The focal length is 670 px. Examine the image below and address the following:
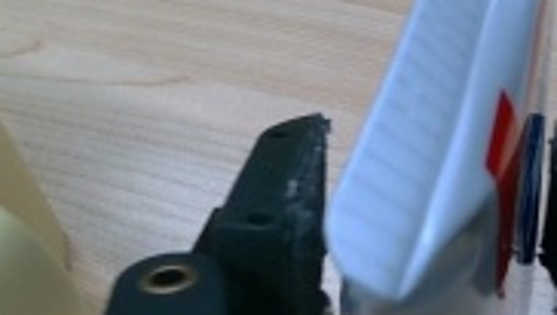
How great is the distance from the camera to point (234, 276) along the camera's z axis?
0.078m

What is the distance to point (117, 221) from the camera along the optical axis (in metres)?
0.225

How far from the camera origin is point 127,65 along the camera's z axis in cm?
26.5

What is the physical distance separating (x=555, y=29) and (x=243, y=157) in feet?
0.422

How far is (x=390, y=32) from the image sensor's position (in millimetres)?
255

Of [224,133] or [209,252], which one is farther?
[224,133]

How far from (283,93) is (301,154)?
154 mm

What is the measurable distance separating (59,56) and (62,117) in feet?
0.105

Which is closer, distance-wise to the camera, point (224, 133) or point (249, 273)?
point (249, 273)

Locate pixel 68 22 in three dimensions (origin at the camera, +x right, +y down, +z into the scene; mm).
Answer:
(-83, -54, 283)

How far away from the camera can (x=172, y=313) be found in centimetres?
6.8

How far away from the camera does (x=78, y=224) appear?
22.7 cm

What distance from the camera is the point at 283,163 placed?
0.091m

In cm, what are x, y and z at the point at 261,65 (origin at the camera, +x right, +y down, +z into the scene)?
(-0.5, -3.5, 25.4)

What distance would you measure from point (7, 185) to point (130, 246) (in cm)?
5.2

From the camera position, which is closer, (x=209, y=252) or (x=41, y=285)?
(x=209, y=252)

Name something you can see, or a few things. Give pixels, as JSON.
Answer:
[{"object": "white sachet", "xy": [472, 117]}]

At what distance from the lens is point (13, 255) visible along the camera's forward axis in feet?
0.422
